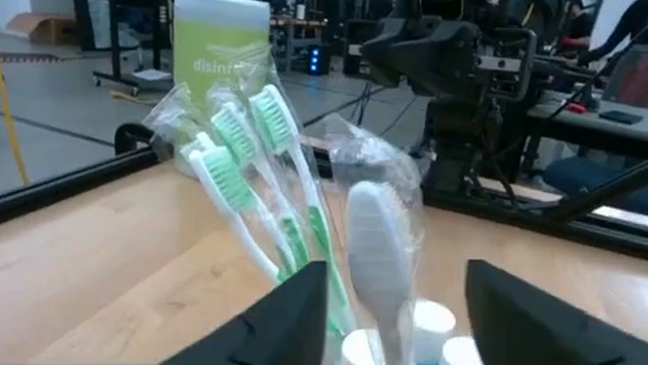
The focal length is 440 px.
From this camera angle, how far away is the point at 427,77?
14.14 inches

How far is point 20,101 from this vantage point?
3665 millimetres

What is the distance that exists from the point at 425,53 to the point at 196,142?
0.727 feet

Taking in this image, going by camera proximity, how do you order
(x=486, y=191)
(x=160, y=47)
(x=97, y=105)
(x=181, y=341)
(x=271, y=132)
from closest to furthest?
(x=271, y=132)
(x=181, y=341)
(x=486, y=191)
(x=97, y=105)
(x=160, y=47)

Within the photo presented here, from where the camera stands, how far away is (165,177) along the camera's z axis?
54.4 cm

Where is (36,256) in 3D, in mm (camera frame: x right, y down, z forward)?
(-233, 61, 365)

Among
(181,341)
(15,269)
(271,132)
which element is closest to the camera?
(271,132)

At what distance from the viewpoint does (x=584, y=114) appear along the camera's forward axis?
103.8 centimetres

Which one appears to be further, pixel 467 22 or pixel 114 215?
pixel 114 215

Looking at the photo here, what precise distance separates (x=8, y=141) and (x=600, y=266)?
335.1 centimetres

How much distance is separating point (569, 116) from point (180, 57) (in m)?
0.900

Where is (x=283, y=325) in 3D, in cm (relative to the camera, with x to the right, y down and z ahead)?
(-0.6, 2.3, 7.0)

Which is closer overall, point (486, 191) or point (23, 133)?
point (486, 191)

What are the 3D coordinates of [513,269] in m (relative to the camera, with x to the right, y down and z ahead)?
(0.197, 0.090, 0.436)

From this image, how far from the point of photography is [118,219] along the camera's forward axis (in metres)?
0.436

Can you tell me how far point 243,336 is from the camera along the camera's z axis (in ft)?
0.219

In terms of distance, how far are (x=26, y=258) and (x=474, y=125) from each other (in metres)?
0.463

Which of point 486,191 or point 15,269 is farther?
point 486,191

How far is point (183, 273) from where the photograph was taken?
368mm

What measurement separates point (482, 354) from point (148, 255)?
0.349 m

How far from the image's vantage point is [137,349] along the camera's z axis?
28.5 centimetres

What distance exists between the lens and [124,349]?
0.931 feet

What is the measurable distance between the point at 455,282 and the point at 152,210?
31.6 cm
